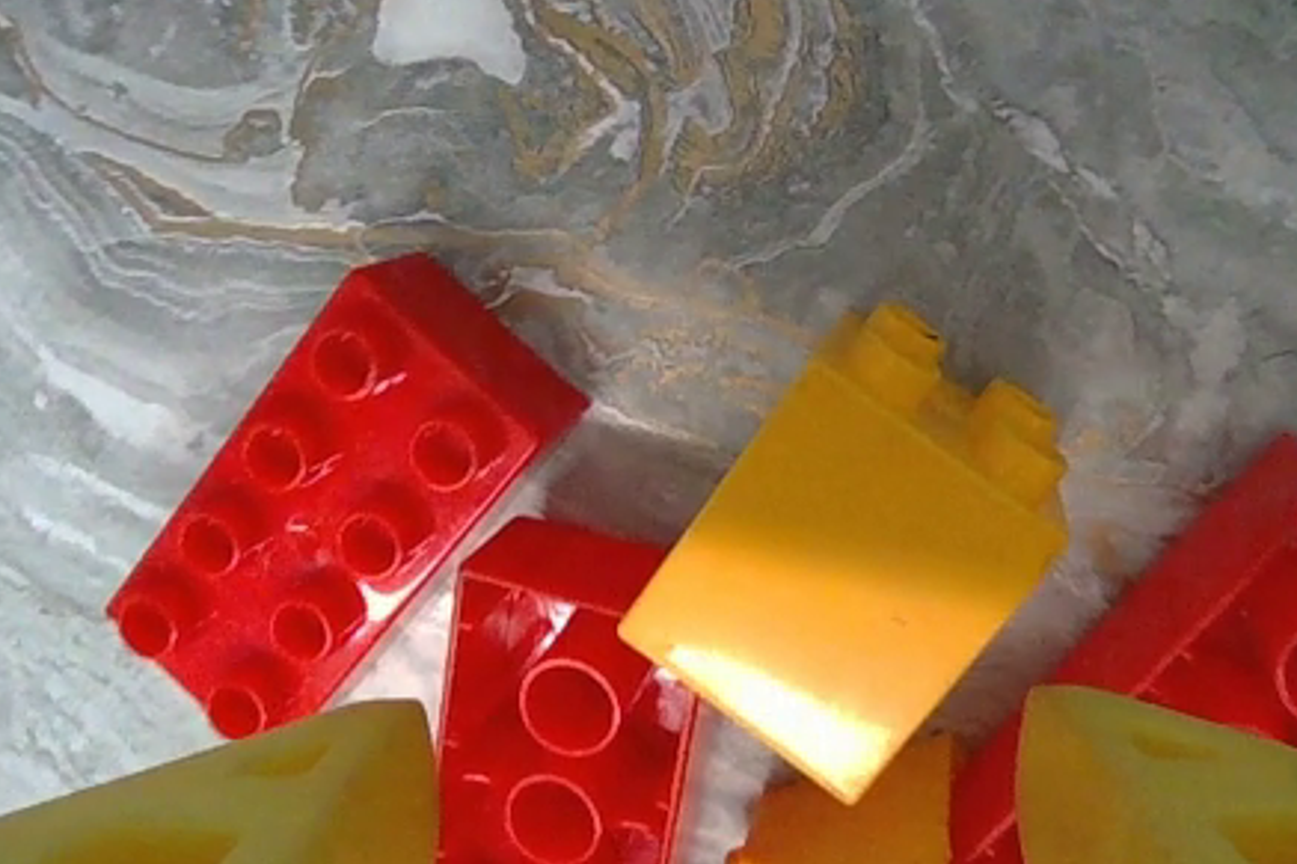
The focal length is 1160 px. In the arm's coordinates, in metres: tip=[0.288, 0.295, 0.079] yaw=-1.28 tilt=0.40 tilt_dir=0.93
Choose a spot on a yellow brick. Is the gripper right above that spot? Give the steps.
Yellow brick: pixel (880, 527)
Where the gripper would land: (795, 618)
Gap right in the picture ≈ 0.009 m
Gap up in the picture ≈ 0.011 m
Picture right, in the arm's axes = (cos(yaw), sin(yaw)) = (cos(-1.28), sin(-1.28)) = (0.287, -0.958)
Picture up, in the arm's axes = (-sin(yaw), cos(yaw)) = (0.958, 0.287)
Move = gap right * picture right + gap up * picture up = 0.009 * (0.287, -0.958) + 0.011 * (0.958, 0.287) = (0.013, -0.005) m
Goal = tip + move = (0.288, 0.295) + (0.013, -0.005) = (0.301, 0.290) m
Length of the move = sqrt(0.013^2 + (-0.005)^2) = 0.014 m
Lined up (within 0.02 m)? 0.014 < 0.02, so yes
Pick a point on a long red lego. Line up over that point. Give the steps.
Long red lego: pixel (411, 408)
Where the gripper would land: (795, 618)
Gap right in the picture ≈ -0.049 m
Gap up in the picture ≈ 0.019 m
Picture right, in the arm's axes = (cos(yaw), sin(yaw)) = (cos(-1.28), sin(-1.28)) = (0.287, -0.958)
Picture up, in the arm's axes = (-sin(yaw), cos(yaw)) = (0.958, 0.287)
Move = gap right * picture right + gap up * picture up = -0.049 * (0.287, -0.958) + 0.019 * (0.958, 0.287) = (0.004, 0.052) m
Goal = tip + move = (0.288, 0.295) + (0.004, 0.052) = (0.292, 0.347) m
Length of the move = sqrt(0.004^2 + 0.052^2) = 0.052 m
Lined up before the move (within 0.02 m)? 0.052 >= 0.02, so no
